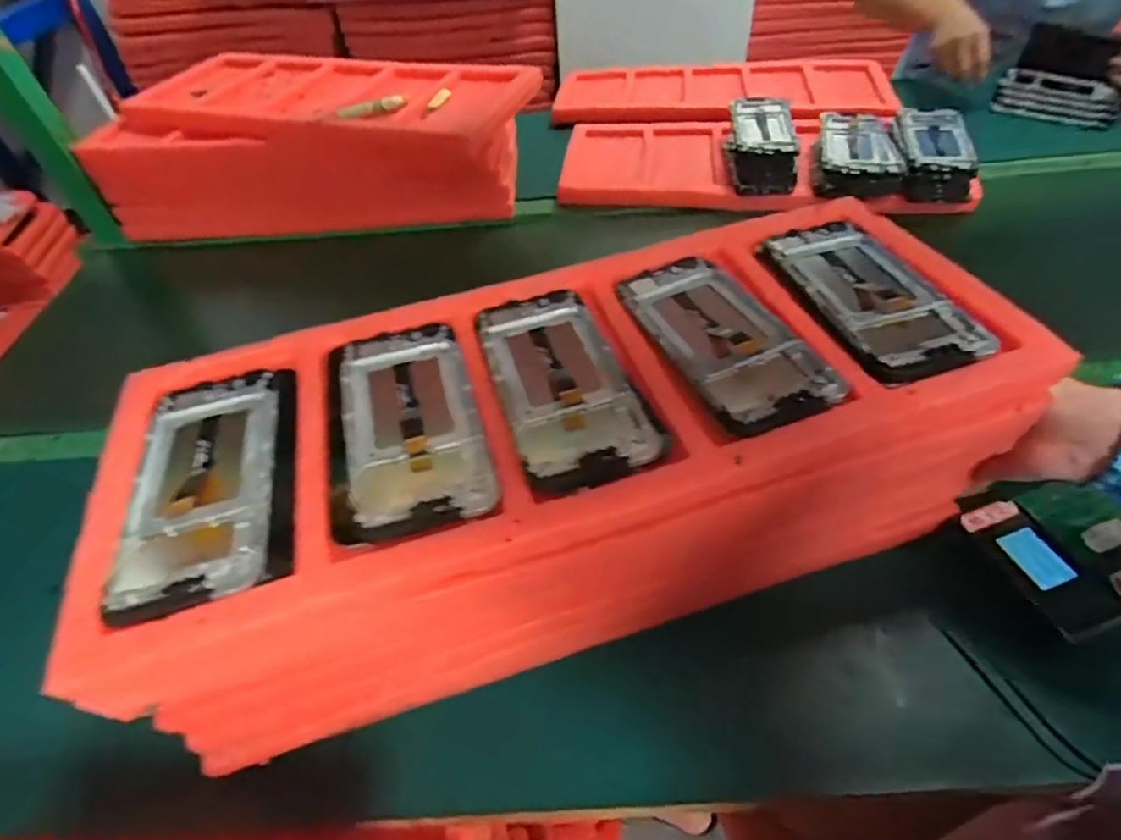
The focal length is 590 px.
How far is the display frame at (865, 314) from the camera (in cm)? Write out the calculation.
Endpoints: (782, 234), (955, 369)
Real size ≈ 14.2 cm
Size in the image = √((955 - 782)² + (369 - 234)²) = 219 px
Distance = focal length · real size / size in the image = 590 · 14.2 / 219 = 38.3 cm
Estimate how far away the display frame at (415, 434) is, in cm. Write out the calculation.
Endpoints: (414, 330), (414, 534)
Real size ≈ 12.0 cm
Size in the image = 534 - 330 = 204 px
Distance = focal length · real size / size in the image = 590 · 12.0 / 204 = 34.7 cm
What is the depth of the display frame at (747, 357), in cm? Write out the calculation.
Endpoints: (661, 268), (798, 420)
Real size ≈ 12.9 cm
Size in the image = √((798 - 661)² + (420 - 268)²) = 205 px
Distance = focal length · real size / size in the image = 590 · 12.9 / 205 = 37.1 cm
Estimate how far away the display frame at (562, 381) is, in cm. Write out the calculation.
Endpoints: (543, 295), (608, 482)
Real size ≈ 12.1 cm
Size in the image = √((608 - 543)² + (482 - 295)²) = 198 px
Distance = focal length · real size / size in the image = 590 · 12.1 / 198 = 36.1 cm
